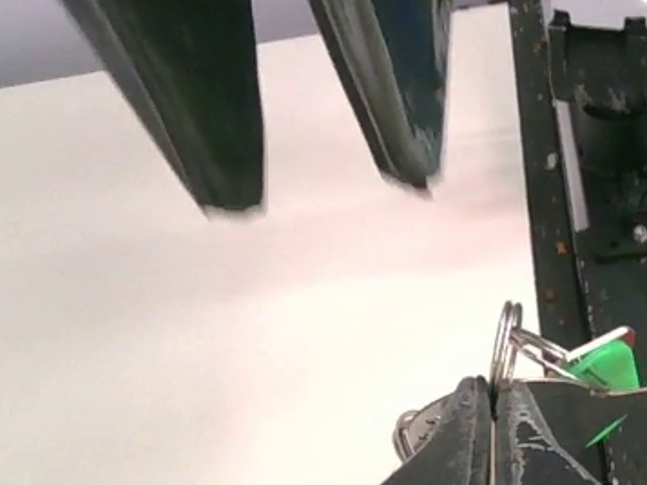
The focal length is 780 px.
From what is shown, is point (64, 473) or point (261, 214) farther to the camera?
point (261, 214)

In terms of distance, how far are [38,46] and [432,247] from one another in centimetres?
55.5

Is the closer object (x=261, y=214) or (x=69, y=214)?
(x=261, y=214)

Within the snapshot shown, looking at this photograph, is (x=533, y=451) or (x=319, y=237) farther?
(x=319, y=237)

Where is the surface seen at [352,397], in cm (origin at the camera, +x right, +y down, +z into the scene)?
(2.1, 10.5, 53.2)

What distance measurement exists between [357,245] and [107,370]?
0.676 feet

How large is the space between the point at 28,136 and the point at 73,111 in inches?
1.91

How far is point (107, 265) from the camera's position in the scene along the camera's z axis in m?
0.70

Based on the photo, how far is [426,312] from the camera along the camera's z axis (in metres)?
0.56

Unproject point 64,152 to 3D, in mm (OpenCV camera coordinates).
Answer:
(-236, -82, 818)

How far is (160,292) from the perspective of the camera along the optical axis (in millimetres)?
656

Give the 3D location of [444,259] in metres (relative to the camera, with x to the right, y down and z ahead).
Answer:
(0.092, 0.013, 0.584)

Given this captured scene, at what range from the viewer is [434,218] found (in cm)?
61.5

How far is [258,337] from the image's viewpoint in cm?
59.4

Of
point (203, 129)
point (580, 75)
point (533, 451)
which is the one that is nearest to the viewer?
point (533, 451)

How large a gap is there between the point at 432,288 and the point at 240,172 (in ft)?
1.48

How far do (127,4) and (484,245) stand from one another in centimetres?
48.9

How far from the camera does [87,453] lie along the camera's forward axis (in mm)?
576

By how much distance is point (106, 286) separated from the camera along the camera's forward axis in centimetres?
68.0

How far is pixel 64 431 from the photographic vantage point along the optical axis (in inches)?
23.44

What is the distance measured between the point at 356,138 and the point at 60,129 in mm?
313

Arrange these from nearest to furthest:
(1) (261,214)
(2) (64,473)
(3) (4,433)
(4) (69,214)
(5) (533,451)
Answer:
(5) (533,451) → (2) (64,473) → (3) (4,433) → (1) (261,214) → (4) (69,214)

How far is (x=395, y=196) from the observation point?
2.105 feet
